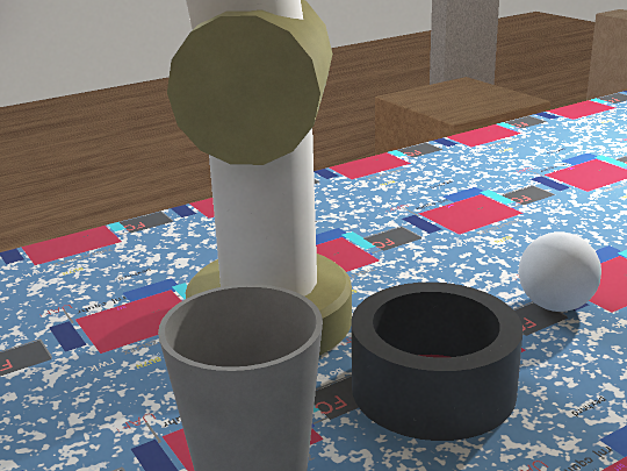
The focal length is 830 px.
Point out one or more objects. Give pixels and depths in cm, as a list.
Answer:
- ball (560,271): 57.1 cm
- cup (245,405): 37.8 cm

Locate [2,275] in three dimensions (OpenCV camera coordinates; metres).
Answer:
(-0.256, 0.033, 0.681)

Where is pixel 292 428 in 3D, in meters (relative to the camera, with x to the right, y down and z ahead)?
(-0.010, 0.092, 0.398)

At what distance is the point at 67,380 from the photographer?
0.54 m

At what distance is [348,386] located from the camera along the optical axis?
0.53 metres

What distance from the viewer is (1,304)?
2.090 ft

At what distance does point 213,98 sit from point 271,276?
0.418 feet

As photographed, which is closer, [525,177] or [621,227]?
[621,227]

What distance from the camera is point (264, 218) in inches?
20.70

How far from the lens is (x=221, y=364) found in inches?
17.54

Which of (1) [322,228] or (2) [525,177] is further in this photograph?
(2) [525,177]

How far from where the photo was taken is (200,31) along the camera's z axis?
1.521 ft

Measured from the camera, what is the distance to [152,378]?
0.54m

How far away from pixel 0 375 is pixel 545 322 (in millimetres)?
376

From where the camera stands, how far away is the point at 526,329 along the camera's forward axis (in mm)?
583

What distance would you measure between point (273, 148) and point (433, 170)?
40.6cm

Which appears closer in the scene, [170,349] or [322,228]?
[170,349]

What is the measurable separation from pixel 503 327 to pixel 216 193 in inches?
7.79
